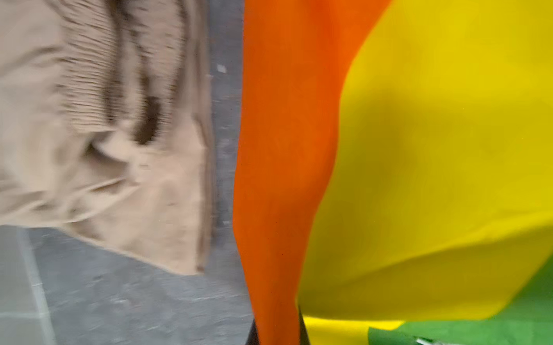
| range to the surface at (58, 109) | 7.6 in |
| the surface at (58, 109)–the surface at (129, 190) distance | 2.9 in |
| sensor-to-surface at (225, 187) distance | 8.6 in |
